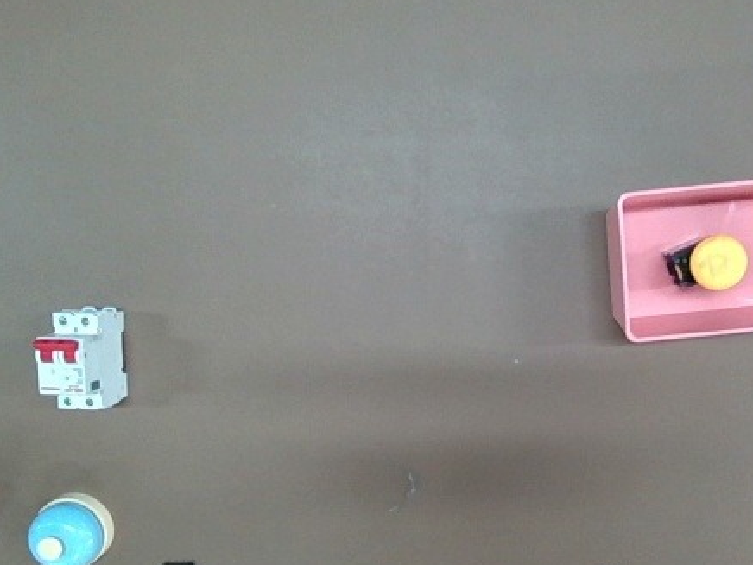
- width of the yellow cap?
- 4.1cm
- Estimate the distance between the camera and the yellow cap.
- 47.0cm
